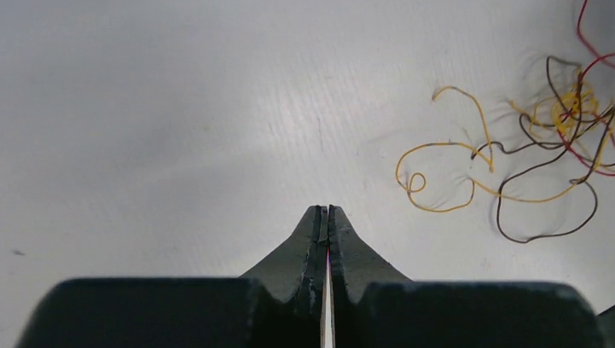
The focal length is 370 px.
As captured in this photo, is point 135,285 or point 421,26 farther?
point 421,26

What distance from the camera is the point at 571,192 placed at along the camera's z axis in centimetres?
32.7

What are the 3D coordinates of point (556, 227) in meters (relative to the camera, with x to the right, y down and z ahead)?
(0.234, 0.050, 0.331)

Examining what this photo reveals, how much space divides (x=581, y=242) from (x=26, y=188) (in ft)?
1.493

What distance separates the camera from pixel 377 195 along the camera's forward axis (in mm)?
287

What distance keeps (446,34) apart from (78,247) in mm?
301

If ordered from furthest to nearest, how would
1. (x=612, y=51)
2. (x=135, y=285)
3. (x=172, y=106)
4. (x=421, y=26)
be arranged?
1. (x=612, y=51)
2. (x=421, y=26)
3. (x=172, y=106)
4. (x=135, y=285)

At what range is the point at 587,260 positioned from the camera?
346mm

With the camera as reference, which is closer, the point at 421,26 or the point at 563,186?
the point at 421,26

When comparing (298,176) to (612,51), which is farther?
(612,51)

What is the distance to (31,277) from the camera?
249mm

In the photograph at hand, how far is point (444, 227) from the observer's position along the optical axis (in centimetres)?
30.4

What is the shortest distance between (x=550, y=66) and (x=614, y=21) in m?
0.078

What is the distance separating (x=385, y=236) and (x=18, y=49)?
27.2 cm

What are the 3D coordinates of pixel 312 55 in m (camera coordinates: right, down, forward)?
(0.004, -0.083, 0.258)

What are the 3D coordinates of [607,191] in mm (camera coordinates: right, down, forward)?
(291, 17, 337)

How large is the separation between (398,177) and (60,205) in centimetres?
23.3

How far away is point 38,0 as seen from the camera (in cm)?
22.3

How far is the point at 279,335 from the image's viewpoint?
4.3 cm

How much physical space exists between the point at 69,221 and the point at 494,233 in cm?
32.6

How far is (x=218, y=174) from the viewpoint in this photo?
0.260 metres

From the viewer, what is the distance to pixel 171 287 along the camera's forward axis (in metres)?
0.034

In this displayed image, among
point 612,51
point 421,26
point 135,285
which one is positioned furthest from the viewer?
point 612,51
